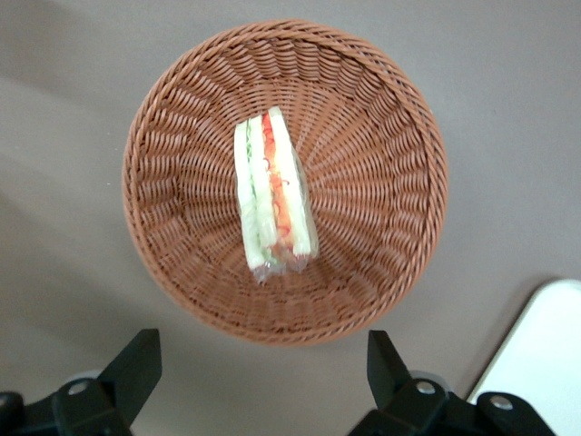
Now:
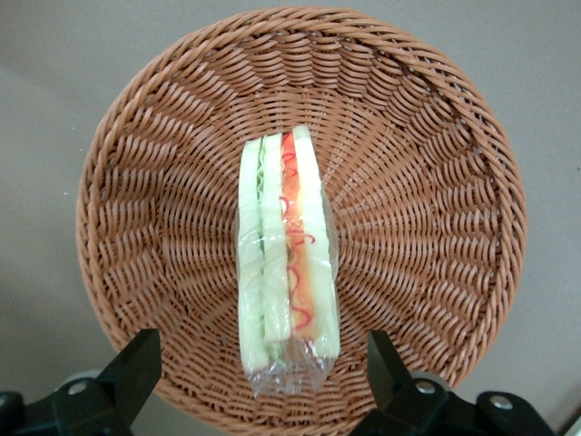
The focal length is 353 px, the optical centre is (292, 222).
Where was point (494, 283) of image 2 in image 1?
[430, 204]
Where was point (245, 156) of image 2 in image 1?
[237, 135]
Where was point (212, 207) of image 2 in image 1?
[219, 178]
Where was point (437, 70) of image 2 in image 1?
[364, 54]
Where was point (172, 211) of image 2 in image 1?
[189, 185]
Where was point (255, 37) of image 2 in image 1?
[232, 48]
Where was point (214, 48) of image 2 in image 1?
[204, 60]
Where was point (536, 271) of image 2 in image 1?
[474, 196]
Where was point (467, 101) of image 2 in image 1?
[388, 72]
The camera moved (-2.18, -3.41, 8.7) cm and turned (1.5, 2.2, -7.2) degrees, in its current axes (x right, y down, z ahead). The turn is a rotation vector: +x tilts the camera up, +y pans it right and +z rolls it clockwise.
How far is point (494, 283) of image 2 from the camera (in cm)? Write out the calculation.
Same point in image 1: (430, 204)
Lens distortion: small
Without the rotation = (430, 204) rotated by (-1.5, -2.2, 7.2) degrees = (415, 230)
Disparity in x = 415 − 494 = -79 px
Pixels from centre = 415 − 292 = 123 px
Depth = (focal length × move right − pixels from centre × move ahead) ÷ disparity = (353 × (-2.18) − 123 × 8.7) ÷ (-79) = (-769.54 − 1070.1) ÷ (-79) = -1839.64 ÷ (-79) = 23.3 cm
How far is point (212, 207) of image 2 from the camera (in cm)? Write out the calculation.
Same point in image 1: (219, 178)
Lens distortion: small
Without the rotation = (219, 178) rotated by (-1.5, -2.2, 7.2) degrees = (211, 177)
Disparity in y = 177 − 207 = -30 px
Pixels from centre = 177 − 222 = -45 px
Depth = (focal length × move down − pixels from centre × move ahead) ÷ disparity = (353 × (-3.41) − (-45) × 8.7) ÷ (-30) = (-1203.73 − (-391.5)) ÷ (-30) = -812.23 ÷ (-30) = 27.1 cm
